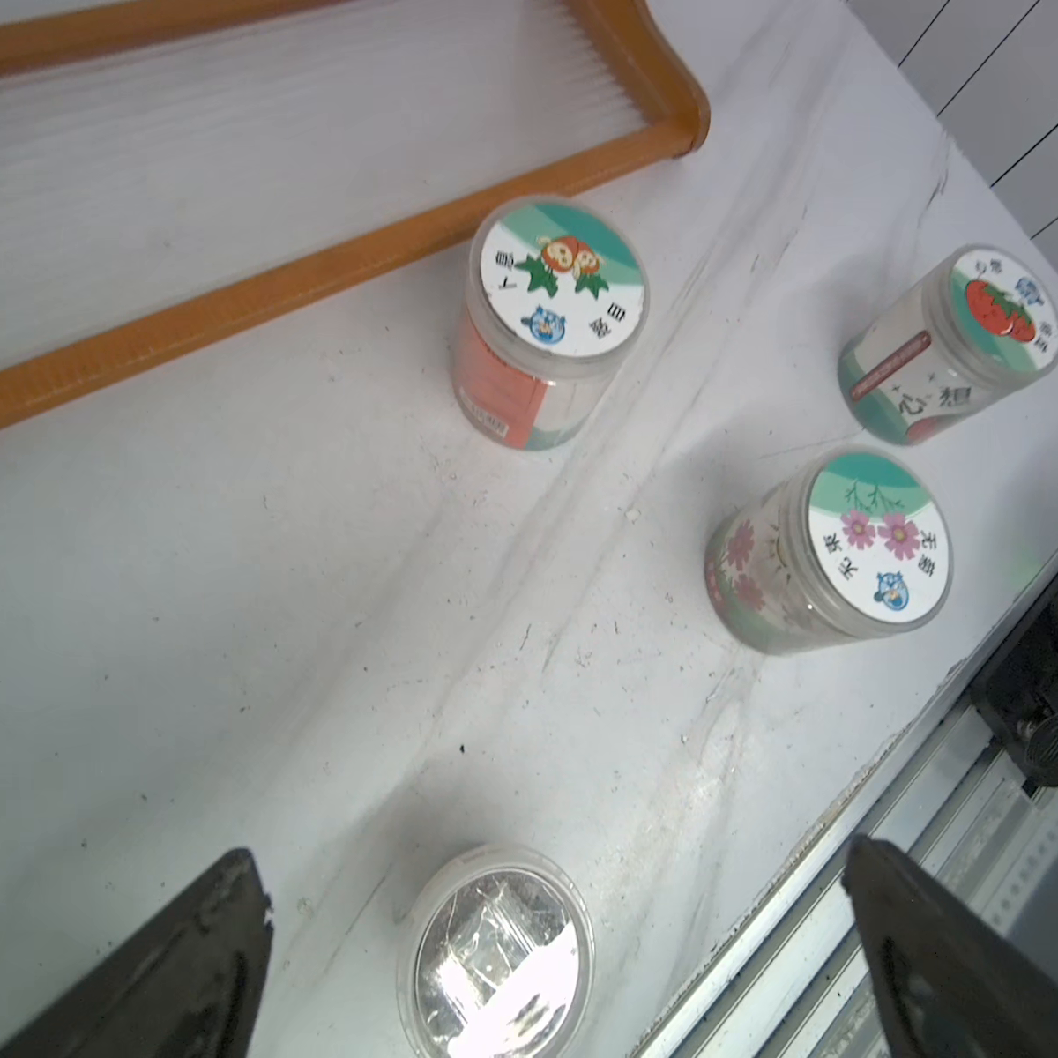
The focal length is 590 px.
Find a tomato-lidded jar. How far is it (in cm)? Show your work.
Location: (964, 343)
Edges: (909, 289), (985, 405)
Size in pixels = √((985 − 909)² + (405 − 289)²) = 139 px
True size ≈ 7.5 cm
Depth = focal length × true size / size in pixels = 590 × 7.5 / 139 = 31.8 cm
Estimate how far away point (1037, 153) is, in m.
0.520
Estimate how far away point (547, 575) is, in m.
0.310
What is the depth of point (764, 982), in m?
0.287
